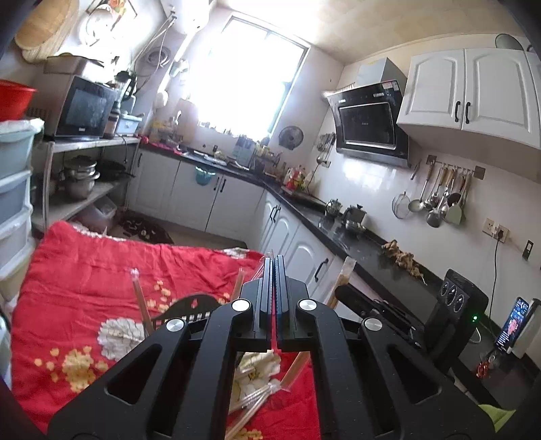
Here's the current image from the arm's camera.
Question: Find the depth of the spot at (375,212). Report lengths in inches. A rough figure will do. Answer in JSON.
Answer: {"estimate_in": 54}

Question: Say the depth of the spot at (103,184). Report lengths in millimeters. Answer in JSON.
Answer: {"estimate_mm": 1132}

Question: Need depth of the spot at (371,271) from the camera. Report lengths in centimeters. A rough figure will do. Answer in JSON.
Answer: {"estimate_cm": 68}

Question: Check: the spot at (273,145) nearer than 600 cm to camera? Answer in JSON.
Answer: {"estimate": true}

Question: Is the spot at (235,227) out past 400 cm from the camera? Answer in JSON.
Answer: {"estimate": false}

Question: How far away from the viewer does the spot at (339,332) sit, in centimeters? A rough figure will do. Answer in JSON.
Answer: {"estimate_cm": 6}

